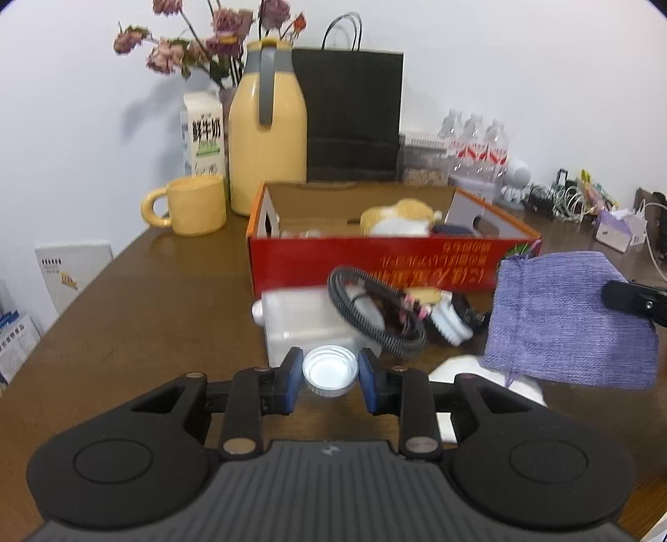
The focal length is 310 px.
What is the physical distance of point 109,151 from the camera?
654mm

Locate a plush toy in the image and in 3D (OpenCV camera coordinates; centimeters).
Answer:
(400,217), at (7.9, -6.9, 34.2)

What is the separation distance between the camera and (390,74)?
516mm

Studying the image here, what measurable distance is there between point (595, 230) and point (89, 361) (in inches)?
40.33

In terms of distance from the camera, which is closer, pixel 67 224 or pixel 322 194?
pixel 322 194

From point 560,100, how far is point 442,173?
0.521 m

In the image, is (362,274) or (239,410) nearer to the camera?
(239,410)

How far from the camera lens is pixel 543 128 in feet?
2.168

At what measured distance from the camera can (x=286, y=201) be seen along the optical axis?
46.4 cm

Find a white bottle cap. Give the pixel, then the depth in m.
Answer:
(330,371), 0.137 m

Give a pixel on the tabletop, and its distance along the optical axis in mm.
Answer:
[146, 313], 270 mm

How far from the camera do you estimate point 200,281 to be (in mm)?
328

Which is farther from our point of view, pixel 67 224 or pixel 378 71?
pixel 67 224

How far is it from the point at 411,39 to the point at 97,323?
2.670ft

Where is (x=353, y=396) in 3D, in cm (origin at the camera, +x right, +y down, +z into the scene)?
(1.5, 8.2, 20.4)

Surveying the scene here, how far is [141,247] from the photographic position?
40.6 cm

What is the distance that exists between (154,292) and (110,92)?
0.714 metres

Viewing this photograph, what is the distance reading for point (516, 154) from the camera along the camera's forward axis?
706 millimetres

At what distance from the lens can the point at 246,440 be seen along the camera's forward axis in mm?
61

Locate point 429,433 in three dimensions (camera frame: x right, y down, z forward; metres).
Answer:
(0.023, 0.036, 0.064)
